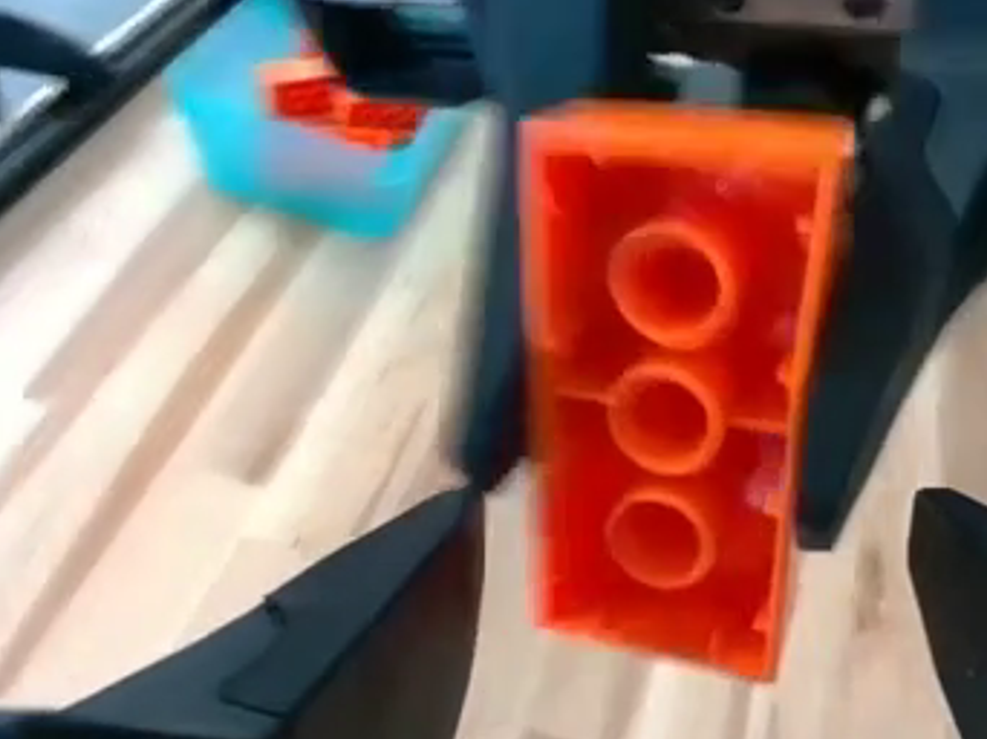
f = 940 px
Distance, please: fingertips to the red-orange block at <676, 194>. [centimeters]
4.0 cm
